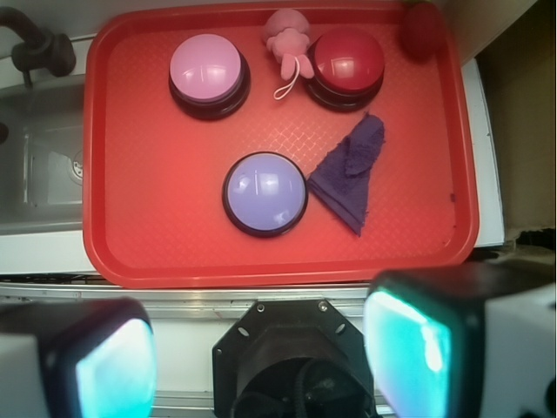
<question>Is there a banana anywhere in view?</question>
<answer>No, there's no banana in view.</answer>
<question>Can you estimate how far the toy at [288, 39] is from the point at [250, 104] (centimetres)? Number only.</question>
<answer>7.3</answer>
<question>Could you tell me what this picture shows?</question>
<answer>A robot's gripper hangs over a red tray beside a grey sink, with three round push buttons, a small pink plush toy, a purple cloth and a dark red rounded object.</answer>
